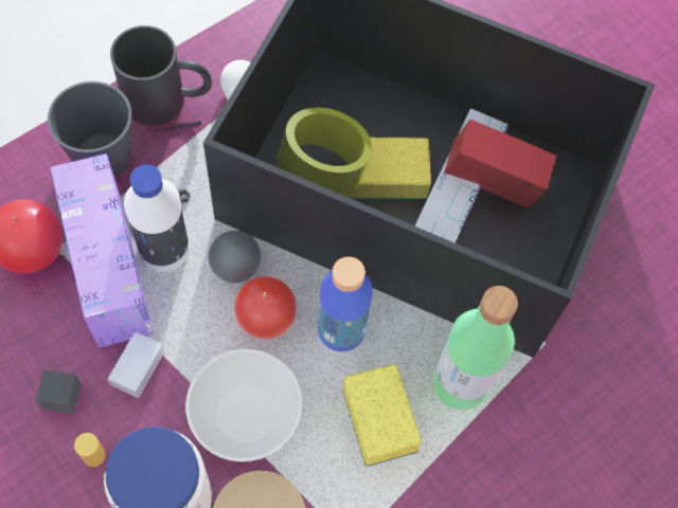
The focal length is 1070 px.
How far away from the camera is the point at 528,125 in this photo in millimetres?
1234

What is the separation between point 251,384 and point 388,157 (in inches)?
11.47

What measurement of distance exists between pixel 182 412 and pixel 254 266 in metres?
0.168

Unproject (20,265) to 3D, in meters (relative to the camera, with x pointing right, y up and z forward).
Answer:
(-0.328, -0.011, 1.113)

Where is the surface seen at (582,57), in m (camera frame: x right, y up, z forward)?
(0.249, 0.201, 1.098)

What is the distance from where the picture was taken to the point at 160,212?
105.5 centimetres

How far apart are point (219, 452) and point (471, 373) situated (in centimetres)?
26.0

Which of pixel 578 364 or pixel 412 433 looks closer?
pixel 412 433

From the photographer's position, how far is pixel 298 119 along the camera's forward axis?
112.8 cm

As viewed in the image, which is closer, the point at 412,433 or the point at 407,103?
the point at 412,433

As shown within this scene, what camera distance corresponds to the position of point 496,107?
1.231 m

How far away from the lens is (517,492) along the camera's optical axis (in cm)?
108.3

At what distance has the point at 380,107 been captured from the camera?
1.259 metres

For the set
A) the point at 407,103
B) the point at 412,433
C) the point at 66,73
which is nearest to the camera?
the point at 412,433

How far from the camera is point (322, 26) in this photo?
124.3 cm

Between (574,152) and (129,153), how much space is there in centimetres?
50.8

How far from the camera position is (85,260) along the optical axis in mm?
1071
